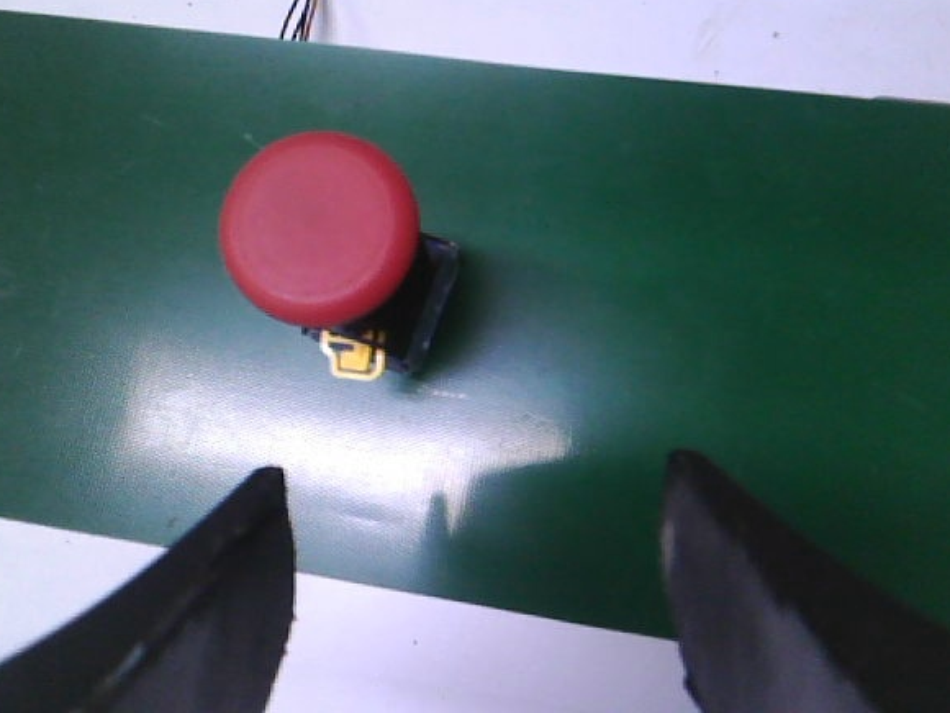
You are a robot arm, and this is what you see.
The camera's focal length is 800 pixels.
sideways and up-down end effector shift to the red button located at (x=320, y=227): left: 29 millimetres, up: 33 millimetres
the red button located at (x=320, y=227) depth along approach from fingertips: 40 millimetres
